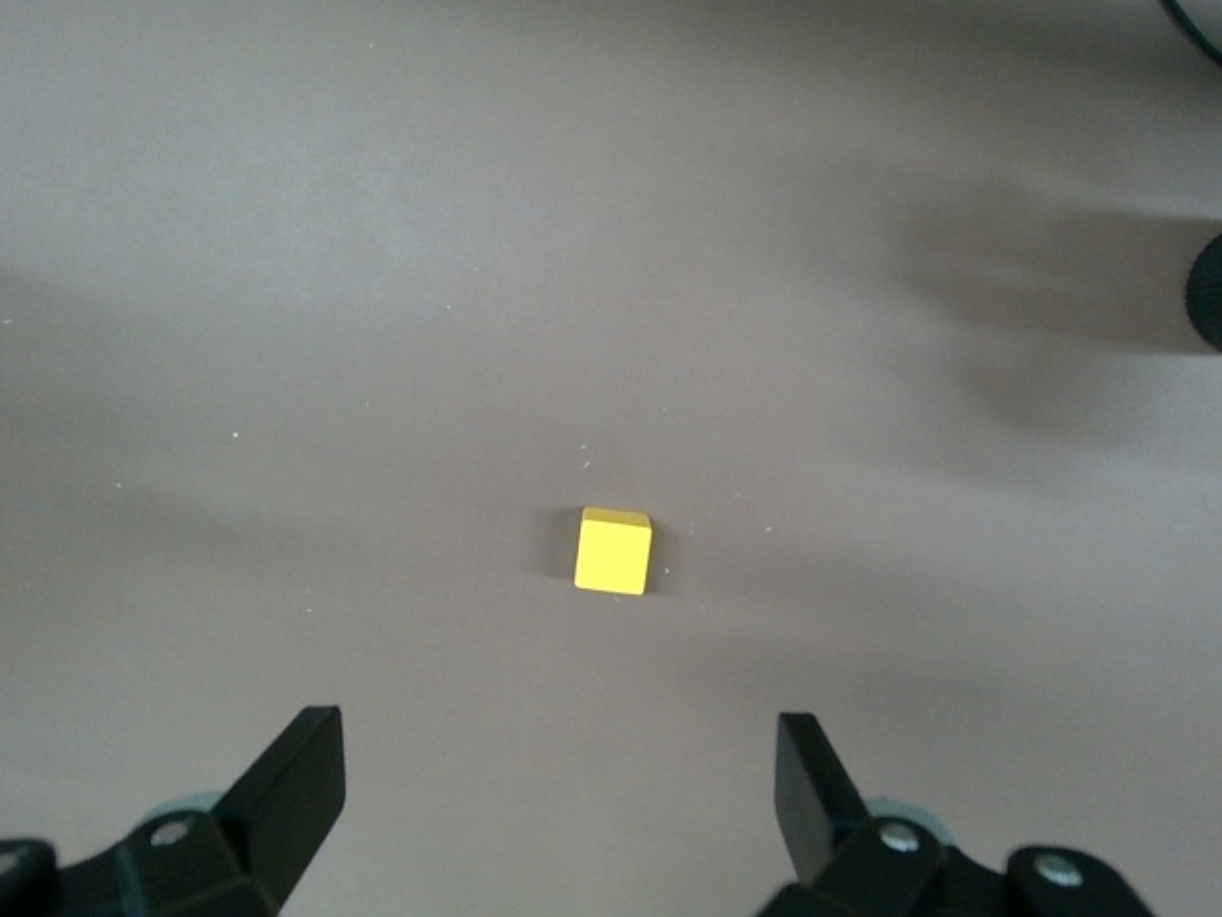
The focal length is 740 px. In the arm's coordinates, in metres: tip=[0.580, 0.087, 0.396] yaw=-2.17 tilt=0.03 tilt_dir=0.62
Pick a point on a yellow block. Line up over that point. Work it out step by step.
Yellow block: pixel (613, 545)
Where the gripper would land: (611, 483)
Offset right in the image: about 0.003 m
Offset up in the image: about -0.038 m
Image right, in the arm's axes = (cos(yaw), sin(yaw)) = (cos(-2.17), sin(-2.17)) = (-0.564, -0.826)
Image up, in the arm's axes = (-sin(yaw), cos(yaw)) = (0.826, -0.564)
Move = offset right * image right + offset up * image up = 0.003 * (-0.564, -0.826) + (-0.038) * (0.826, -0.564) = (-0.033, 0.019) m
New position = tip + move = (0.580, 0.087) + (-0.033, 0.019) = (0.547, 0.106) m
Length of the move = sqrt((-0.033)^2 + 0.019^2) = 0.038 m
Already lined up (within 0.02 m)? 0.038 >= 0.02, so no
